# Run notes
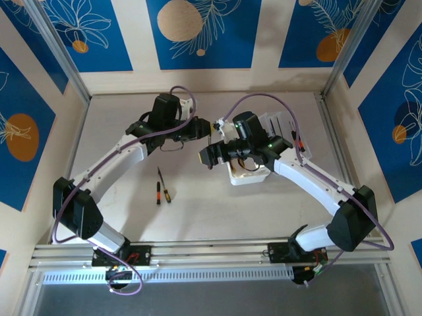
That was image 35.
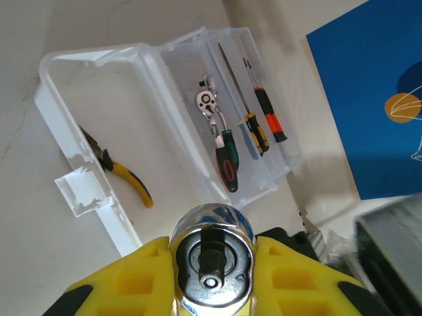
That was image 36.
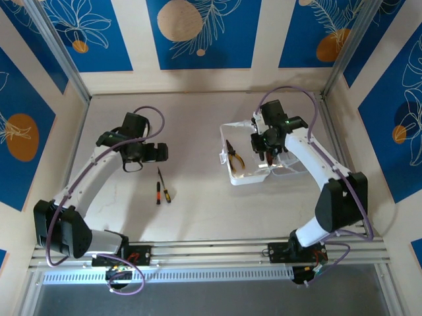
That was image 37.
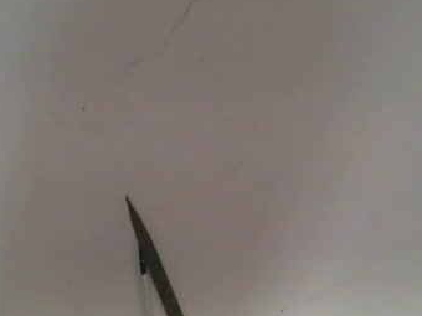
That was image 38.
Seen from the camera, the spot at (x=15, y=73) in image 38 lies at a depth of 23.5 centimeters.
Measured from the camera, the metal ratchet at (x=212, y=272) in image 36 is 7.4 centimeters away.
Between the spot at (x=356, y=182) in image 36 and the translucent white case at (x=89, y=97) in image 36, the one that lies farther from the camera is the spot at (x=356, y=182) in image 36.
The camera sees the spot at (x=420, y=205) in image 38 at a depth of 26.9 centimeters.
